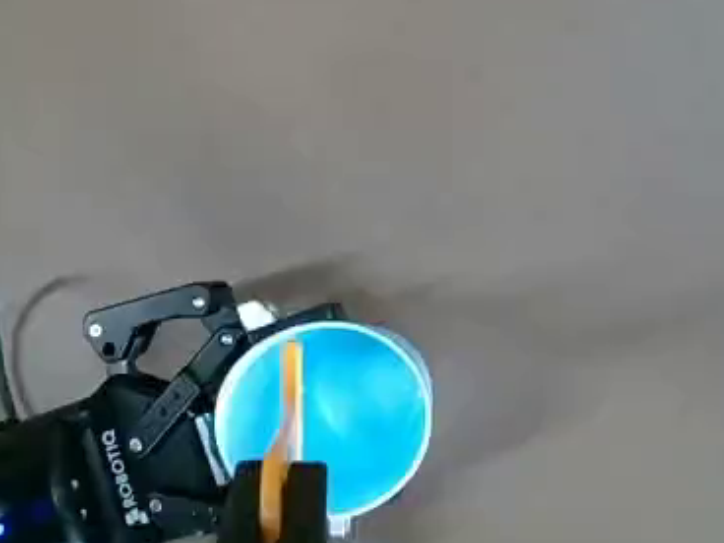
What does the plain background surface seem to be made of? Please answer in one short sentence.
The material of the smooth greyish-brown surface cannot be determined with certainty from the photo.
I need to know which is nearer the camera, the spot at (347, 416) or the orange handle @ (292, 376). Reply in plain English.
It's the orange handle @ (292, 376).
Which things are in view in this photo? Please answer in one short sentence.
A black robotic gripper, a round container with a blue interior, a slender orange object and a dark cable are in view against a plain greyish-brown surface.
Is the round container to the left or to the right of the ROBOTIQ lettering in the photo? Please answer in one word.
Right
